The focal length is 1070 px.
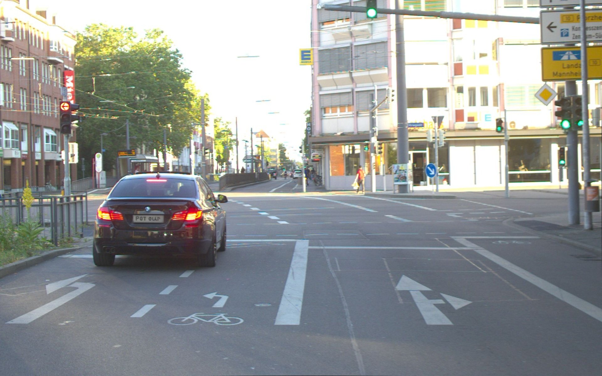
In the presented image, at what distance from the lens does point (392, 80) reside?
230ft

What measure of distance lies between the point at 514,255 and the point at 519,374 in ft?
36.7

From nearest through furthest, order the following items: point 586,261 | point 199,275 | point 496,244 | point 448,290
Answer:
point 448,290, point 199,275, point 586,261, point 496,244

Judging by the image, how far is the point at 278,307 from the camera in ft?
40.6

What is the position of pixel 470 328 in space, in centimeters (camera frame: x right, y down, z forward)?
(174, 146, 1093)

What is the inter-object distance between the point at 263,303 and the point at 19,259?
18.4 feet

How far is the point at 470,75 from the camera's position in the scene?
229 feet

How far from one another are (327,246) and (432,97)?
50.3m

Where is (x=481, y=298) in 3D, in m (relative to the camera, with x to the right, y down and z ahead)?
(2.28, 1.41, 13.42)

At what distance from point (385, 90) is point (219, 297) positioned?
54.3 meters

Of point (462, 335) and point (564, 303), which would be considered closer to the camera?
point (462, 335)

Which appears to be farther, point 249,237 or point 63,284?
point 249,237

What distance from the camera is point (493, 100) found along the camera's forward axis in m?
70.5

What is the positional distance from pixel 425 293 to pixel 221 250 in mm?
3732

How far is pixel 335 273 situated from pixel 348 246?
4.81 m

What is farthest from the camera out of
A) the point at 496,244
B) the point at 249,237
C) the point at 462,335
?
the point at 249,237

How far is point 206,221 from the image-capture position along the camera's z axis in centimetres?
1599

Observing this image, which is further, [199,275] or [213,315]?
[199,275]

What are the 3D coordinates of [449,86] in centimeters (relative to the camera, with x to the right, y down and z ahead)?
(976, -632, 6983)

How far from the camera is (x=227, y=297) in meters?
13.3

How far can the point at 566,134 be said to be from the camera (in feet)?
228

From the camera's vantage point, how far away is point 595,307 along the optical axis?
12.5 metres

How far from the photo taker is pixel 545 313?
11955 mm
